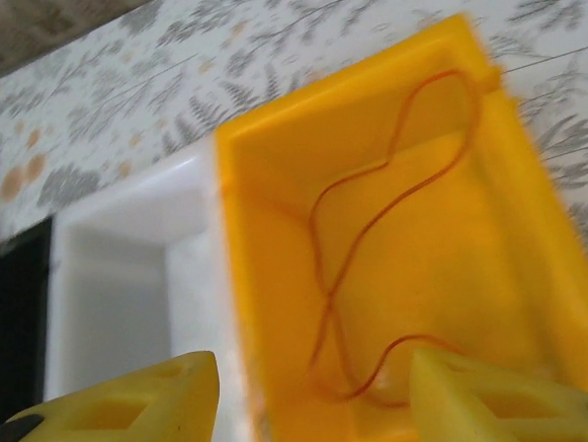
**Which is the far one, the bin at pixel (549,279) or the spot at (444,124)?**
The spot at (444,124).

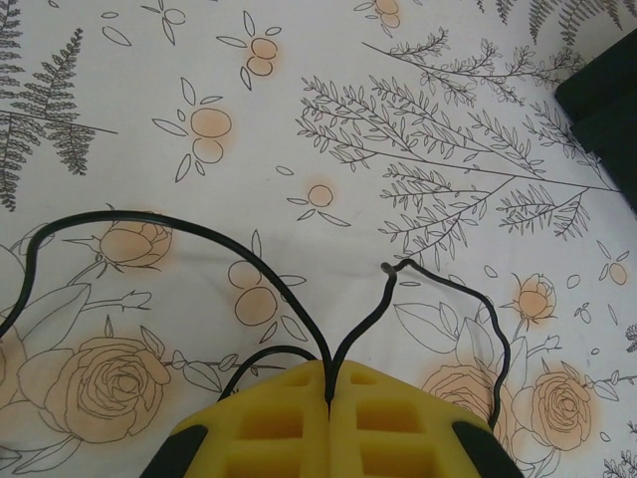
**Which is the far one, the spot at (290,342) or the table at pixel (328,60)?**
The table at pixel (328,60).

